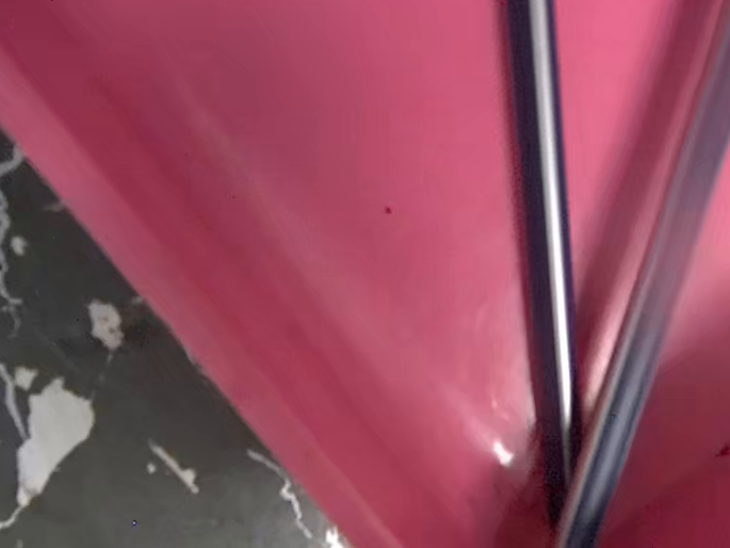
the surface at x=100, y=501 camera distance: 13.8 cm.
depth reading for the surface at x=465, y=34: 10.3 cm.
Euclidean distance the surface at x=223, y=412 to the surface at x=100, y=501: 2.8 cm.
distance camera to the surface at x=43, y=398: 13.5 cm.
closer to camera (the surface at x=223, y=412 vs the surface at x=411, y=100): The surface at x=411, y=100.
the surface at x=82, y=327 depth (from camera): 13.3 cm.
